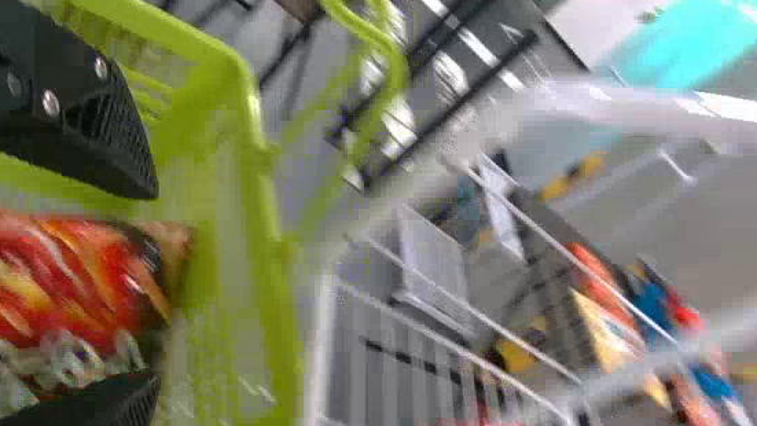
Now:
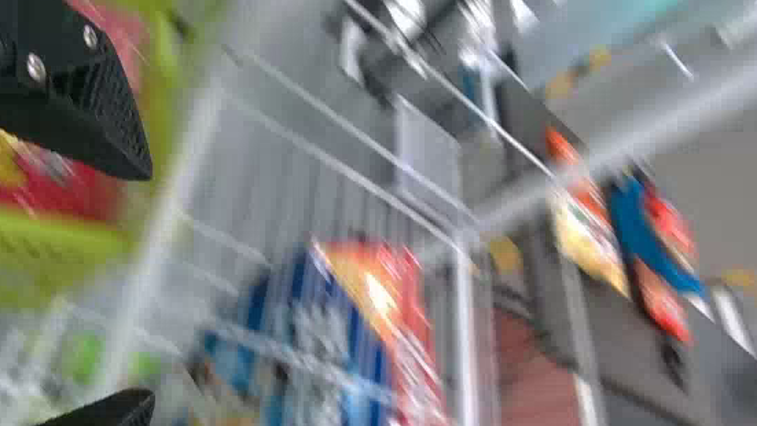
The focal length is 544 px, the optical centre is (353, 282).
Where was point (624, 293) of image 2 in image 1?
[665, 405]
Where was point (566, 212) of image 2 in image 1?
[605, 330]
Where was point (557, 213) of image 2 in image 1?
[596, 332]
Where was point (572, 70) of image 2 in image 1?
[566, 175]
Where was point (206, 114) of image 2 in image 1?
[326, 313]
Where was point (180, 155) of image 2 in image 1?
[310, 371]
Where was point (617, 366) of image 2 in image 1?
out of view
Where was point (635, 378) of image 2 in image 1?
out of view
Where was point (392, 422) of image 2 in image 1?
out of view
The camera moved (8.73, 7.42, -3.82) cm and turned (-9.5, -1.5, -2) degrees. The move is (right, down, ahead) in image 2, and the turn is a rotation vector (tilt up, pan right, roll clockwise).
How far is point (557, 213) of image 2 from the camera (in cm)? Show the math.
Match in image 1: (596, 332)
Lens distortion: small
Corrected for the turn = (596, 332) rotated by (9.5, 1.5, 2) degrees = (612, 250)
Shift in x = 612 - 557 = 55 px
Pixels from centre = 612 - 353 = 259 px
Depth = (focal length * move right - pixels from centre * move ahead) / shift = (544 * 8.73 - 259 * (-3.82)) / 55 = (4749.12 - (-989.38)) / 55 = 5738.5 / 55 = 104.3 cm
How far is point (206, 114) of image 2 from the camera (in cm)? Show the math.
Match in image 1: (326, 313)
Lens distortion: small
Corrected for the turn = (326, 313) rotated by (9.5, 1.5, 2) degrees = (341, 222)
Shift in x = 341 - 206 = 135 px
Pixels from centre = 341 - 353 = -12 px
Depth = (focal length * move right - pixels from centre * move ahead) / shift = (544 * 8.73 - (-12) * (-3.82)) / 135 = (4749.12 - 45.84) / 135 = 4703.28 / 135 = 34.8 cm
